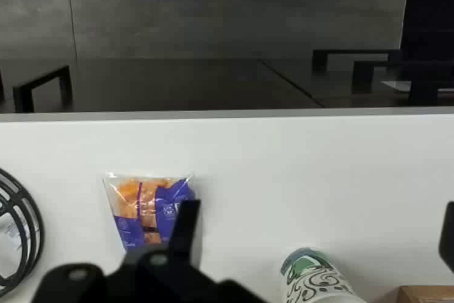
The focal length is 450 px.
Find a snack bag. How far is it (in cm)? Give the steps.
Position in the image: (150, 207)
Endpoints: (111, 215), (196, 195)
Size in pixels = sqrt((196 - 111)^2 + (215 - 195)^2) = 87 px
Actual size: about 8.7 cm
Distance from the camera = focal length * actual size / size in pixels = 450 * 8.7 / 87 = 45.0 cm
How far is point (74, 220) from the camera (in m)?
0.470
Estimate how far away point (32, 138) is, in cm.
43.7
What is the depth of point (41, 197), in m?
0.458
